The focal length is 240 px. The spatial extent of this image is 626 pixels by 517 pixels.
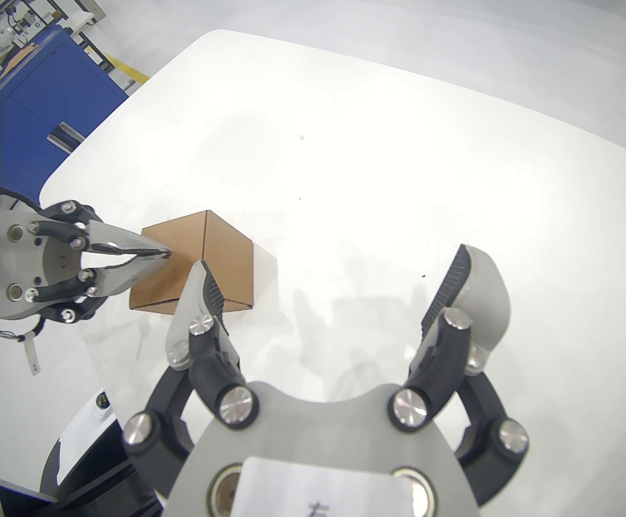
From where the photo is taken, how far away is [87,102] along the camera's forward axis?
873mm

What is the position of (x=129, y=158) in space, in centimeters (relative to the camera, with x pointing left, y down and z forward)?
(37.5, -17.3, 42.8)

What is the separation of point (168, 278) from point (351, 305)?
17.0 cm

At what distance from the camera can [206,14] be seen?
2.534 m

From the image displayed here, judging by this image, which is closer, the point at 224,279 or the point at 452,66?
the point at 224,279

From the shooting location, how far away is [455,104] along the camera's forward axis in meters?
0.300

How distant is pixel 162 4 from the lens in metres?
3.162

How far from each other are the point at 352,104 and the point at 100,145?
55.8cm

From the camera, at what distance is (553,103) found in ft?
3.439

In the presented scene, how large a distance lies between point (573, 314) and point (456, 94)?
28.8 cm

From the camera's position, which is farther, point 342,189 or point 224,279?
point 342,189

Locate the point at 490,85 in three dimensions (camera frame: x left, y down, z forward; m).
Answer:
(-0.874, -0.841, 1.174)

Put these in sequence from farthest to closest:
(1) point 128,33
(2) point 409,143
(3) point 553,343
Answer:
(1) point 128,33 > (2) point 409,143 > (3) point 553,343

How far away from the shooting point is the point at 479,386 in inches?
2.85

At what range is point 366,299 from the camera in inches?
9.22

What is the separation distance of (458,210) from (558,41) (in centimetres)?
190.9

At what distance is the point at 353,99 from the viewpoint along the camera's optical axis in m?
0.347

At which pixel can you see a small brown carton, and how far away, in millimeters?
(228,266), 223 millimeters
